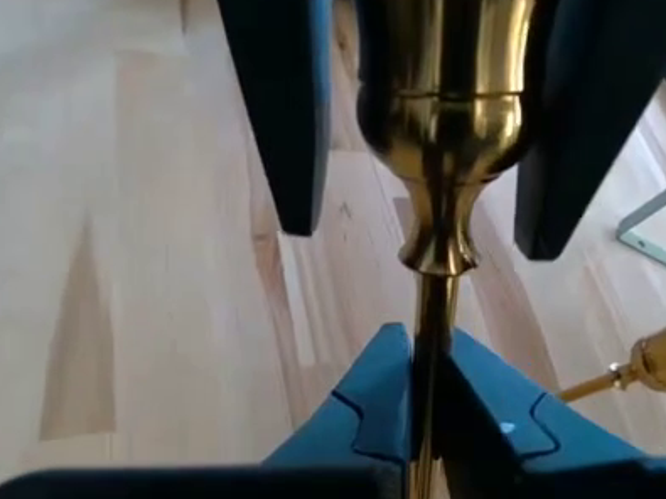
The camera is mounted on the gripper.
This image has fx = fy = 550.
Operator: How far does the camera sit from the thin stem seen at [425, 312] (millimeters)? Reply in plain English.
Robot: Relative to the camera, the thin stem seen at [425, 312] sits at a depth of 89 millimetres.
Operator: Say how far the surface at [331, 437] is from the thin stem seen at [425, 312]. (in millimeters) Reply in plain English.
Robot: The distance separating the surface at [331, 437] and the thin stem seen at [425, 312] is roughly 32 millimetres.
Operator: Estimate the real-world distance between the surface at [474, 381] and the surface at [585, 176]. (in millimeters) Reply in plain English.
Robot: The segment joining the surface at [474, 381] and the surface at [585, 176] has a length of 32 millimetres.
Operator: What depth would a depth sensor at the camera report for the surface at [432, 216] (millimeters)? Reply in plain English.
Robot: The surface at [432, 216] has a depth from the camera of 81 millimetres.
